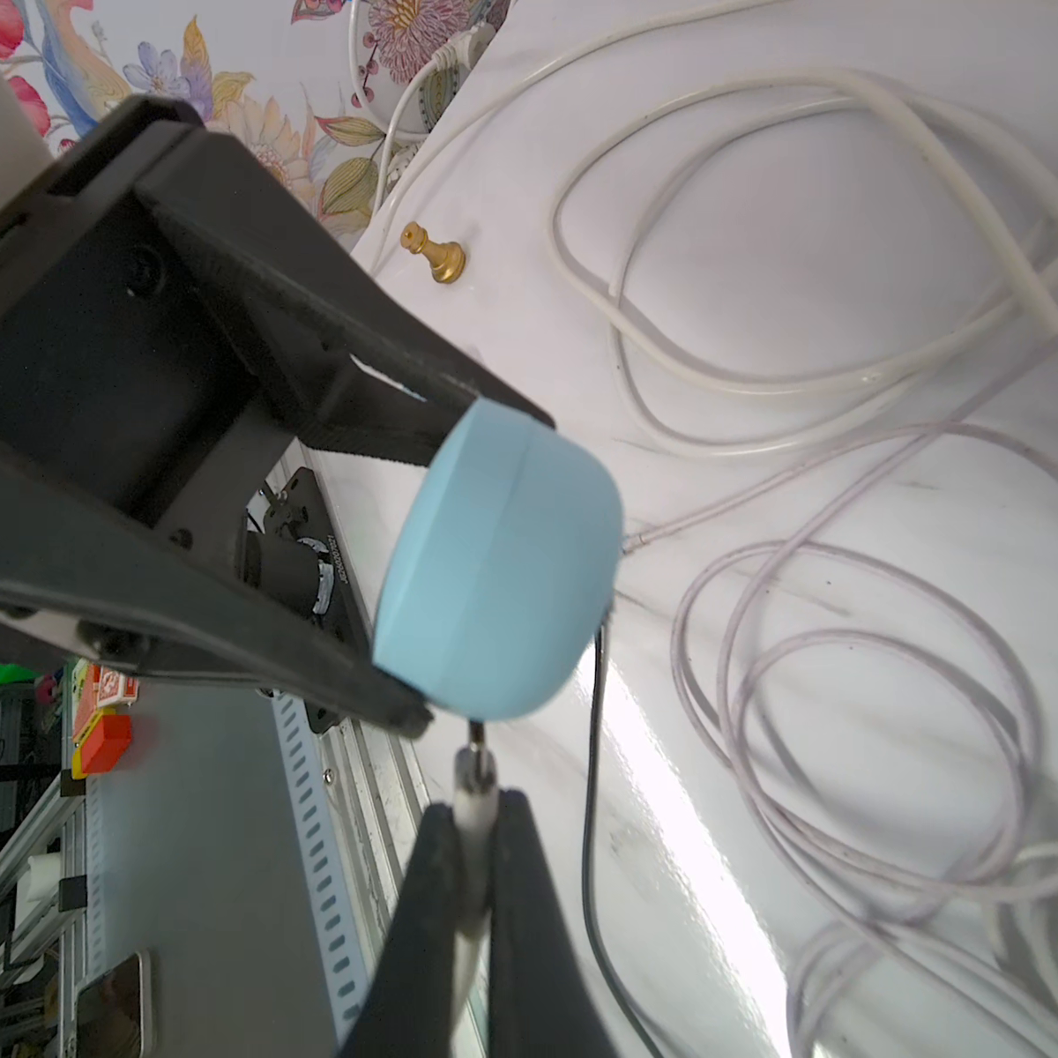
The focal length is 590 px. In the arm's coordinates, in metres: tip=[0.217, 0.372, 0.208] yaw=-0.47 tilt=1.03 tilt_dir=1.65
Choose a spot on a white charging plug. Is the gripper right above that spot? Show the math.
White charging plug: pixel (475, 771)
Spot straight below the gripper: (767, 789)
Error right in the image: about 0.012 m, after correcting for the viewing angle (in raw pixels, the point is left of the landing spot)
Error up in the image: about 0.010 m
Image right, in the arm's axes = (cos(yaw), sin(yaw)) = (cos(-0.47), sin(-0.47)) = (0.892, -0.453)
Image up, in the arm's axes = (-sin(yaw), cos(yaw)) = (0.453, 0.892)
Move = error right * image right + error up * image up = 0.012 * (0.892, -0.453) + 0.010 * (0.453, 0.892) = (0.015, 0.003) m
Goal = tip + move = (0.217, 0.372) + (0.015, 0.003) = (0.232, 0.375) m
Length of the move = sqrt(0.015^2 + 0.003^2) = 0.015 m
Lined up (within 0.02 m)? 0.015 < 0.02, so yes
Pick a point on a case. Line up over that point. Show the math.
Case: pixel (500, 563)
Spot straight below the gripper: (767, 789)
Error right in the image: about 0.028 m, after correcting for the viewing angle (in raw pixels, the point is left of the landing spot)
Error up in the image: about 0.033 m
Image right, in the arm's axes = (cos(yaw), sin(yaw)) = (cos(-0.47), sin(-0.47)) = (0.892, -0.453)
Image up, in the arm's axes = (-sin(yaw), cos(yaw)) = (0.453, 0.892)
Move = error right * image right + error up * image up = 0.028 * (0.892, -0.453) + 0.033 * (0.453, 0.892) = (0.040, 0.017) m
Goal = tip + move = (0.217, 0.372) + (0.040, 0.017) = (0.257, 0.389) m
Length of the move = sqrt(0.040^2 + 0.017^2) = 0.043 m
Lined up before the move (within 0.02 m)? 0.043 >= 0.02, so no
